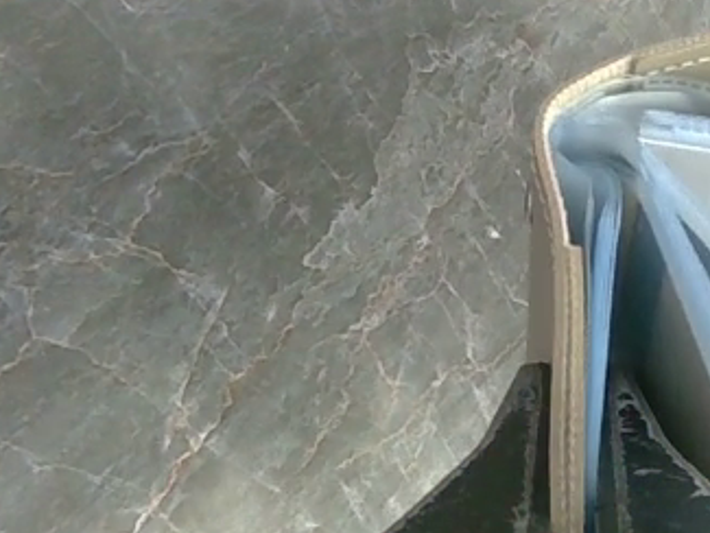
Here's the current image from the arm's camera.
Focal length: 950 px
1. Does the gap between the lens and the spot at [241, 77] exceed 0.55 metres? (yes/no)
No.
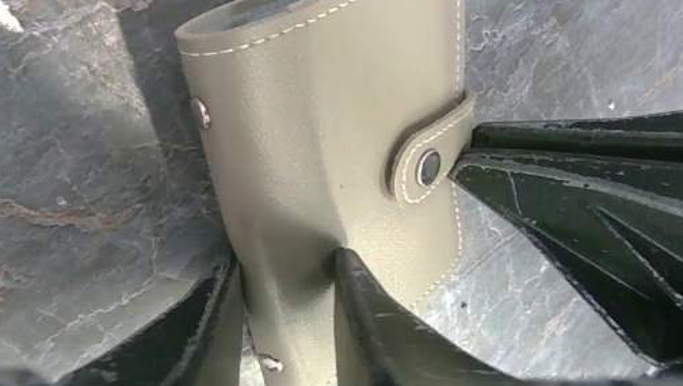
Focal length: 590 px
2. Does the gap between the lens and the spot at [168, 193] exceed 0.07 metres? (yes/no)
Yes.
